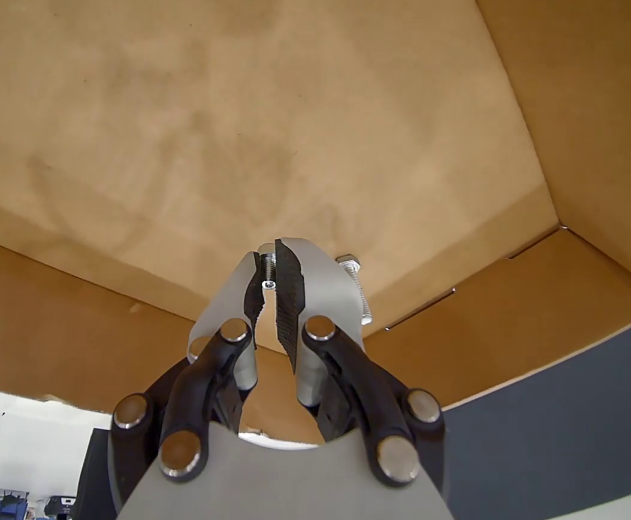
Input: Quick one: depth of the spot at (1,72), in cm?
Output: 7.8
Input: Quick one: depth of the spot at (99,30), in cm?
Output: 7.8
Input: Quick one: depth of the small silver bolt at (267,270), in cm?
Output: 12.6
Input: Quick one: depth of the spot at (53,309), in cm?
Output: 12.5
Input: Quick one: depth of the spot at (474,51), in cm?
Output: 10.1
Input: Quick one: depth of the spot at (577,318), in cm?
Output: 15.3
